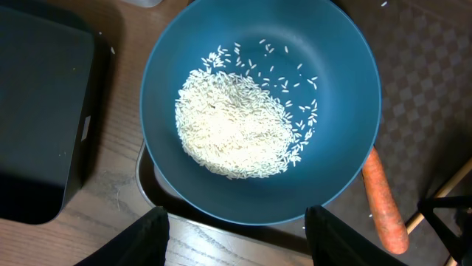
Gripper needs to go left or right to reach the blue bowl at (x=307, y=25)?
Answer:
right
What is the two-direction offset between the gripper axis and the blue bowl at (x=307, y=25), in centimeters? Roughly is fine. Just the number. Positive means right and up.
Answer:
6, 6
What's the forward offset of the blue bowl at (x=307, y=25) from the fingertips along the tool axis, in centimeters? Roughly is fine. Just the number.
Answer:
16
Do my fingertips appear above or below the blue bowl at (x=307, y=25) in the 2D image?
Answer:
below
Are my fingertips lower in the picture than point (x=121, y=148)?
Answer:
yes
